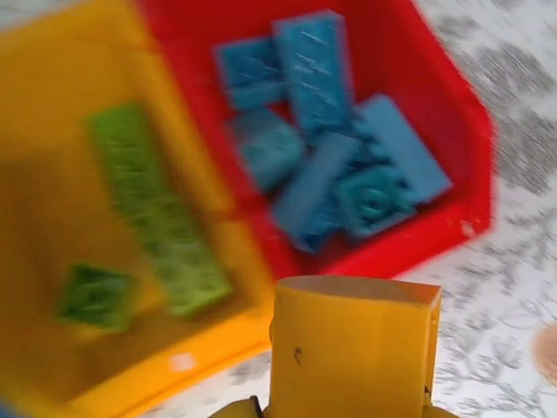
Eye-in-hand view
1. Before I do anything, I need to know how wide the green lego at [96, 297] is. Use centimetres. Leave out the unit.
3.4
